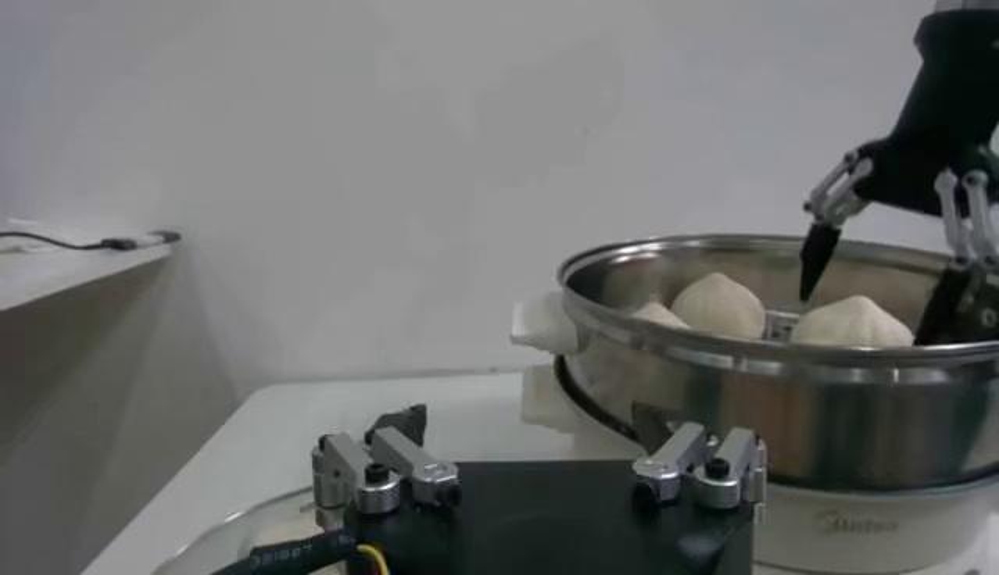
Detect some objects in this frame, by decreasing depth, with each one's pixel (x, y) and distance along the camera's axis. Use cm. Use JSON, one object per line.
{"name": "white steamed bun", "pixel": [715, 303], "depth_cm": 41.6}
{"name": "white steamed bun", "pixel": [650, 308], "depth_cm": 37.1}
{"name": "white steamed bun", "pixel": [856, 321], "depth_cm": 35.0}
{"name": "black cable", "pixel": [572, 389], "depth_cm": 34.8}
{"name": "silver metal steamer pot", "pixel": [840, 419], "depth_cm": 23.3}

